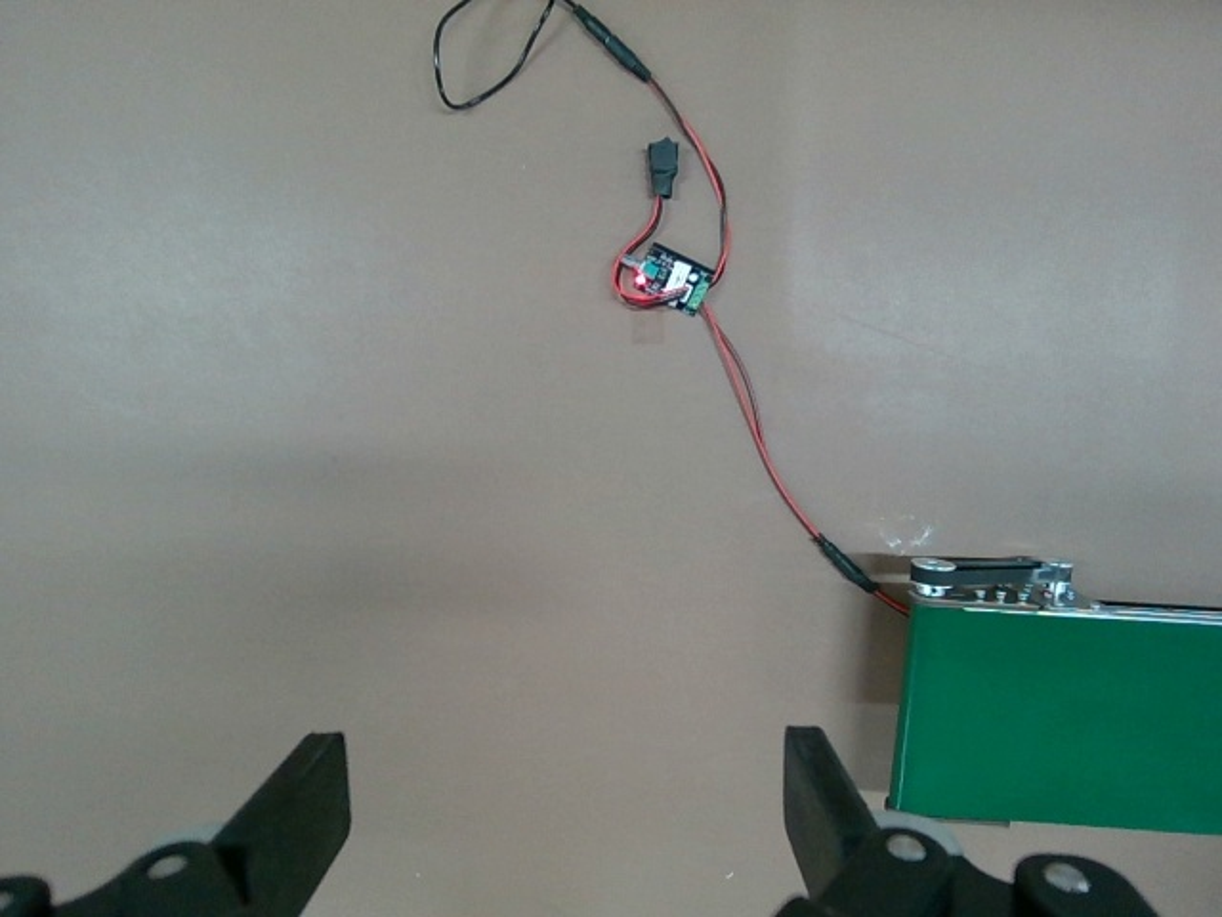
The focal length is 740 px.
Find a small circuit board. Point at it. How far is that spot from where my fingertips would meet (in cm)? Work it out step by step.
Where the fingertips would meet: at (570, 746), depth ≈ 16.4 cm
Small circuit board: at (669, 272), depth ≈ 52.1 cm
Forward = object depth − fingertip depth = 52.1 − 16.4 = 35.7 cm
Right of the fingertips ≈ 4.7 cm
Down from the fingertips ≈ -19.9 cm
Distance = √(forward² + right² + down²) = √(35.7² + 4.7² + (-19.9)²) = 41.1 cm
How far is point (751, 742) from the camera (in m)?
0.57
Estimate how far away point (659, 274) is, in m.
0.52
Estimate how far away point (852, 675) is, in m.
0.57
